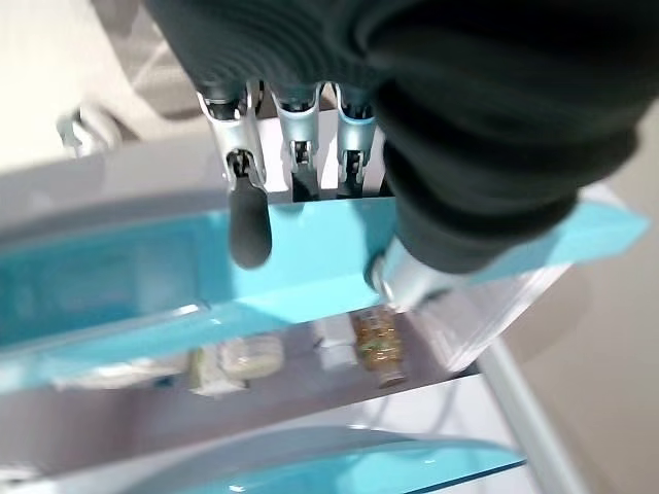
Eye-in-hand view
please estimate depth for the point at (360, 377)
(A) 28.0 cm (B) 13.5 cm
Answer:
A
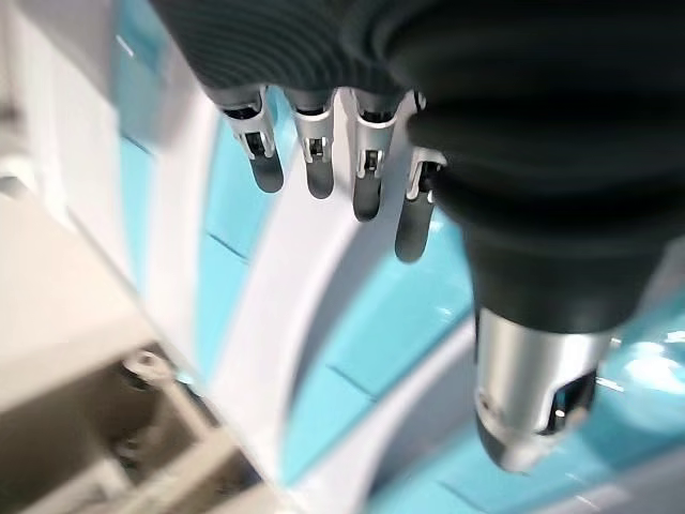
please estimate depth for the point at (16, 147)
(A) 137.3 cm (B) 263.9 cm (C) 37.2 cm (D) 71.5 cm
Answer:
C
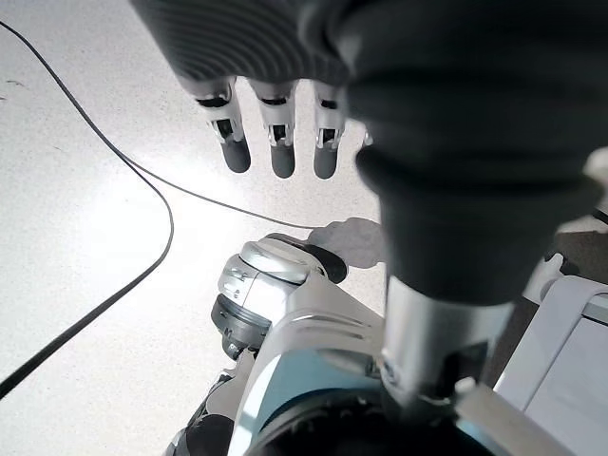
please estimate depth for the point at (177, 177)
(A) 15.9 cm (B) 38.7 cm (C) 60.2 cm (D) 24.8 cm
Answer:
C
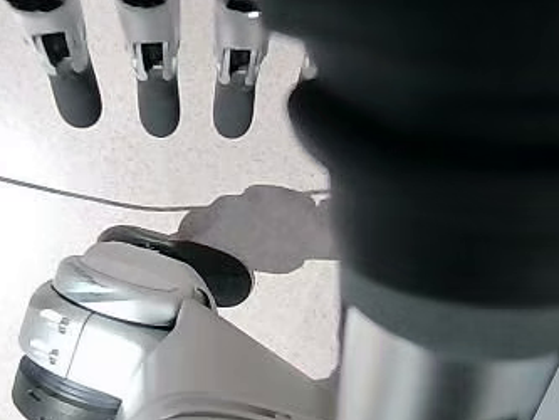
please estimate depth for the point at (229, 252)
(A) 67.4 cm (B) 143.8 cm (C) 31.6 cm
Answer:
A
